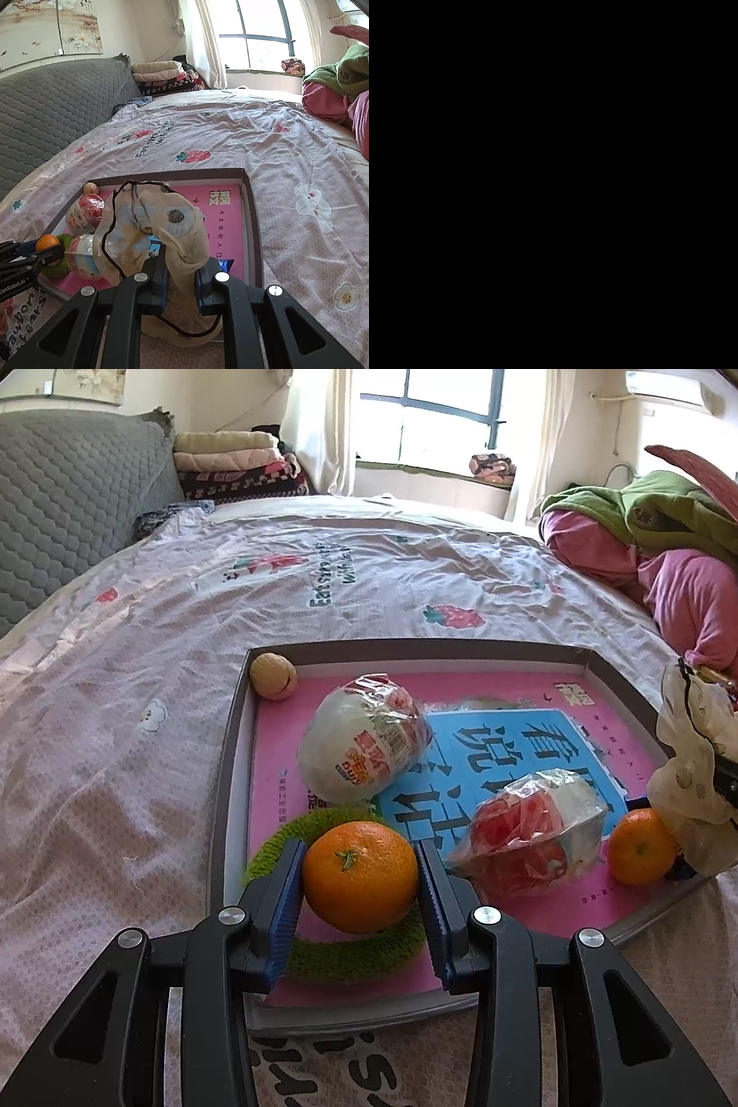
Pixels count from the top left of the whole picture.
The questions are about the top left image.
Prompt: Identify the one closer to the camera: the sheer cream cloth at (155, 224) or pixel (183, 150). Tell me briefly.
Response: Going with the sheer cream cloth at (155, 224).

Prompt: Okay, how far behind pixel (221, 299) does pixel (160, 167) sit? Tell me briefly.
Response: Roughly 30.2cm.

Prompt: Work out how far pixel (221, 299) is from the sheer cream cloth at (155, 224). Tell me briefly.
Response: 5.6cm

